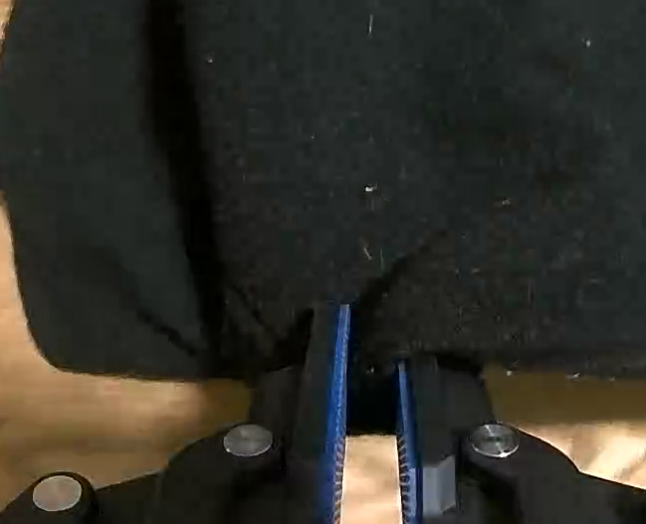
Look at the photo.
Q: From this vantage point, how far off is the spot at pixel [69, 374]? Measure in centimeters.
A: Roughly 21.1 cm from the viewpoint.
Q: From this vantage point, how far off is the spot at pixel [496, 142]? Measure in centimeters.
A: Roughly 17.9 cm from the viewpoint.
Q: From this vantage point, how far off is the spot at pixel [431, 31]? Measure in centimeters.
A: Roughly 18.0 cm from the viewpoint.
Q: From this vantage point, how far off is the spot at pixel [150, 259]? Measure in centimeters.
A: Roughly 18.7 cm from the viewpoint.
